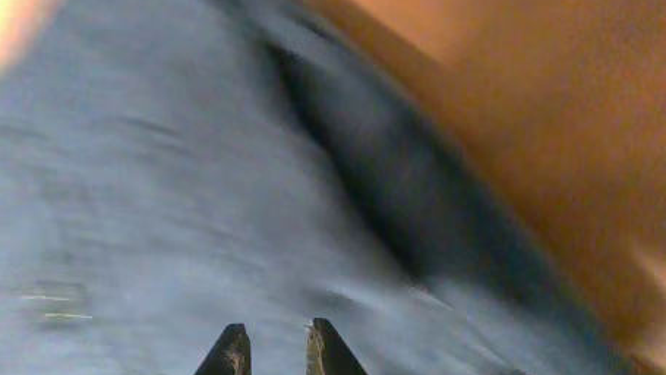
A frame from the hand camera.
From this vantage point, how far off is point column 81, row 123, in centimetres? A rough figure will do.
20 centimetres
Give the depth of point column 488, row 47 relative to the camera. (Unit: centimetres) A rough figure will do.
13 centimetres
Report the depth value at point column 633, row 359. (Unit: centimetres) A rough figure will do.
12 centimetres
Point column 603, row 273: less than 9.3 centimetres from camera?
nope
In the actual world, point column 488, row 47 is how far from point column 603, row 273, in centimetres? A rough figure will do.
6 centimetres
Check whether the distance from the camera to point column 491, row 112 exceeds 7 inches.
nope
